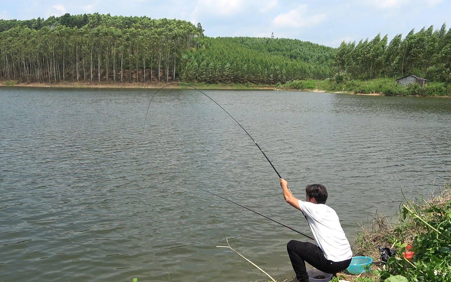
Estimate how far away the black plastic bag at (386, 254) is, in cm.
546.9
